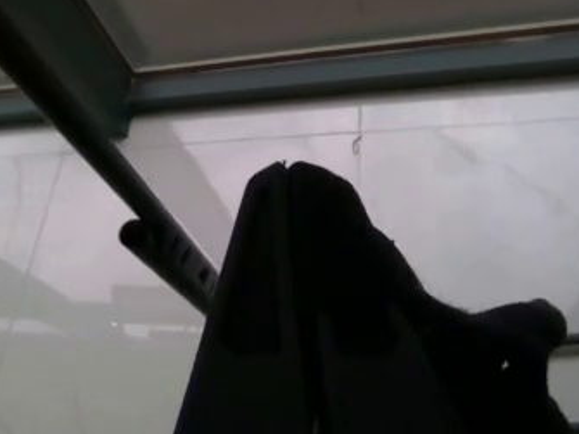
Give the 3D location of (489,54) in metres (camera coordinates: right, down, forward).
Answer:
(0.434, -0.358, 1.268)

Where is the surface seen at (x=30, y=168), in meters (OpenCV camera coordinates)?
(-0.709, -0.131, 1.465)

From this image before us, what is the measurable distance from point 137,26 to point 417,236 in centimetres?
81.2

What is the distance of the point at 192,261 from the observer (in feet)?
1.719

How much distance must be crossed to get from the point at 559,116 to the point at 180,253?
1.015 meters

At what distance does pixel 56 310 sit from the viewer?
49.96 inches

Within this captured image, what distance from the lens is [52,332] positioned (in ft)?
4.094

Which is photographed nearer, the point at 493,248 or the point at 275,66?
the point at 493,248

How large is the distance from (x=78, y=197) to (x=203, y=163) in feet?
1.107

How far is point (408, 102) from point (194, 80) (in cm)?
53.1

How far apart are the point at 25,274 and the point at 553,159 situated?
1217 mm

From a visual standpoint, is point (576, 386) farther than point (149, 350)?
No

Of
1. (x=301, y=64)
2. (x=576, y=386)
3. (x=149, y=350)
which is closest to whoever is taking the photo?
(x=576, y=386)

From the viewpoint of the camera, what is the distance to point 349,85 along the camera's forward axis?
4.378 feet

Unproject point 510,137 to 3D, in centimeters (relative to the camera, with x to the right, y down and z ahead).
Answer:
(46.0, -16.9, 123.1)

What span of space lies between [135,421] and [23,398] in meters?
0.282

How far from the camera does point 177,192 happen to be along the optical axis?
133.9cm

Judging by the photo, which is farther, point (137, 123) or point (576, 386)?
point (137, 123)

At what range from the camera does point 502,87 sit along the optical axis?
50.66 inches

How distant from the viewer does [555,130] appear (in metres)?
1.219

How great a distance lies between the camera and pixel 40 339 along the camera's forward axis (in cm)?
124.6

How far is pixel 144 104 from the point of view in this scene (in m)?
1.435

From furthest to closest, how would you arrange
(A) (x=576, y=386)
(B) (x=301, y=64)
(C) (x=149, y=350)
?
1. (B) (x=301, y=64)
2. (C) (x=149, y=350)
3. (A) (x=576, y=386)
